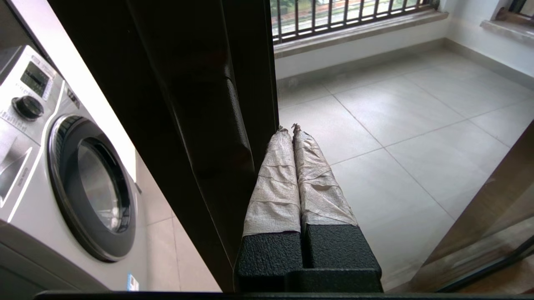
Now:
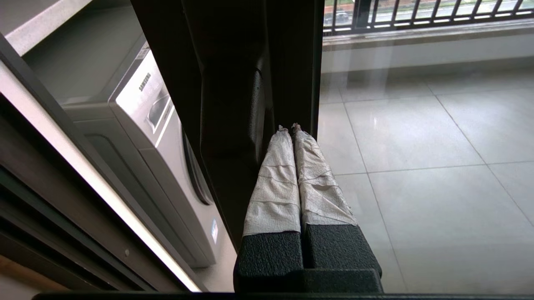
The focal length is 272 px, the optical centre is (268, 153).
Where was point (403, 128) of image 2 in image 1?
[311, 130]
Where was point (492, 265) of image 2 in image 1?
[405, 235]
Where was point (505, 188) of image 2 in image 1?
[401, 165]
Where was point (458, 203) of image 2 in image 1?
[368, 188]
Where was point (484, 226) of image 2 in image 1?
[392, 202]
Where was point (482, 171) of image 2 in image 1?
[382, 153]
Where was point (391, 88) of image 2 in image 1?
[296, 94]
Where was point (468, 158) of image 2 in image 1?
[368, 145]
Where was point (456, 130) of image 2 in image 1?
[355, 122]
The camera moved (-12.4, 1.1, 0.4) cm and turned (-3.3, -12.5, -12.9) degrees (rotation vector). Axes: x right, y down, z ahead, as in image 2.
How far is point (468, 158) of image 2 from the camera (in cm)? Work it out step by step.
In image 1: (368, 145)
Lens distortion: small
With the camera's turn undone = (368, 145) rotated by (3.3, 12.5, 12.9) degrees = (443, 160)
Disparity in x = 443 − 468 = -25 px
Pixels from centre = 443 − 268 = 175 px
Depth = (focal length × move right − pixels from centre × move ahead) ÷ disparity = (272 × (-12.4) − 175 × 0.4) ÷ (-25) = (-3372.8 − 70) ÷ (-25) = -3442.8 ÷ (-25) = 137.7 cm
